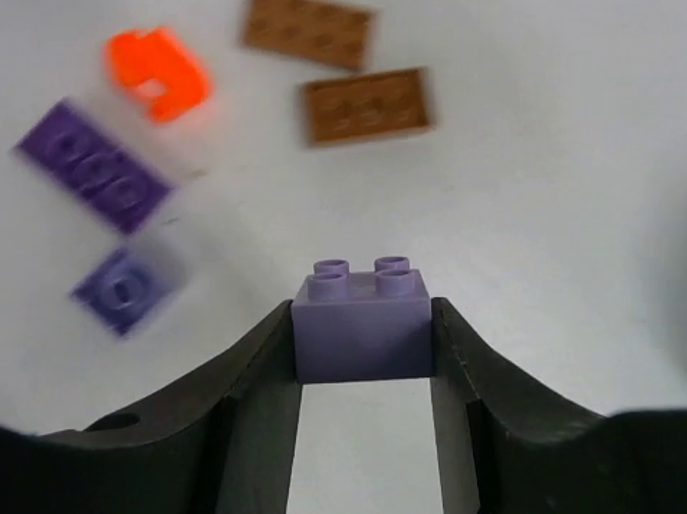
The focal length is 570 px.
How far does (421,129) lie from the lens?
11.13 inches

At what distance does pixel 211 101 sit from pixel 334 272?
17.4 centimetres

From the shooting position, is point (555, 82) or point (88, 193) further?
point (555, 82)

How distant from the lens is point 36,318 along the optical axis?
10.77 inches

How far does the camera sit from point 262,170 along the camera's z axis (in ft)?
0.931

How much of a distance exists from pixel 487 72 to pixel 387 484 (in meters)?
0.218

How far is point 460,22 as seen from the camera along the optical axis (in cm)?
29.4

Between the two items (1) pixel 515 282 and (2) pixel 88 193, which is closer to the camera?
(2) pixel 88 193

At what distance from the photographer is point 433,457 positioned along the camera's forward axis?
0.930 ft

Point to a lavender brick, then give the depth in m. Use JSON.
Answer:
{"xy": [364, 318], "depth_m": 0.128}

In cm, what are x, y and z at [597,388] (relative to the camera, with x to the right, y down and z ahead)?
(13.4, 6.9, 29.1)

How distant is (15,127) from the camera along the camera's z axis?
277mm

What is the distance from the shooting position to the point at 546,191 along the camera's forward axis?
0.294 m

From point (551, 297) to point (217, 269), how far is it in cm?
17.0

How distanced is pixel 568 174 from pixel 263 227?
16.3cm

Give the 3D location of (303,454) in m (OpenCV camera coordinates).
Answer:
(-0.019, 0.095, 0.279)

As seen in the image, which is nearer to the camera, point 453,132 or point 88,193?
point 88,193

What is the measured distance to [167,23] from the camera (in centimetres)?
28.4
